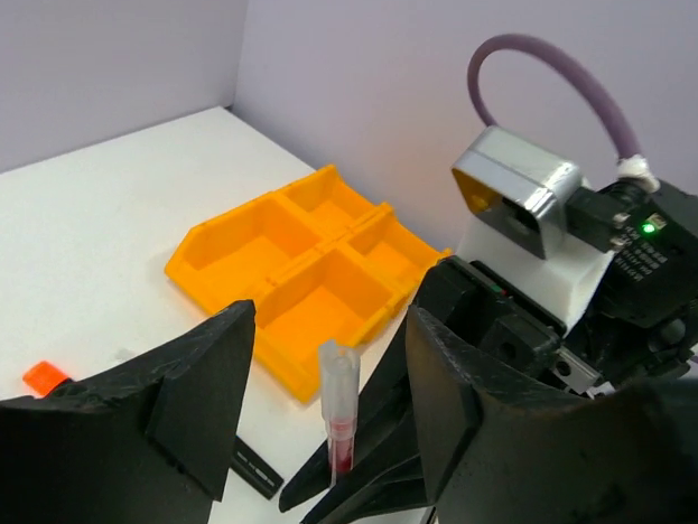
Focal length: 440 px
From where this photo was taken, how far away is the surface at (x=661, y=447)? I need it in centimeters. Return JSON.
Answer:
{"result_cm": 3.3}
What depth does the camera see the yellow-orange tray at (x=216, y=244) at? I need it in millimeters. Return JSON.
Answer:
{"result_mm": 575}
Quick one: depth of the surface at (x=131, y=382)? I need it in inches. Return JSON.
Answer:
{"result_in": 3.1}
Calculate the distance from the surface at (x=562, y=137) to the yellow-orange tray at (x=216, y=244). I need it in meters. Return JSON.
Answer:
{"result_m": 0.507}
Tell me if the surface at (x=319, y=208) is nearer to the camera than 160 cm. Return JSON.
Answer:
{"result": true}
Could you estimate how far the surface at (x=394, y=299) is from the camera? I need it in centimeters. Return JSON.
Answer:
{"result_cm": 55.4}
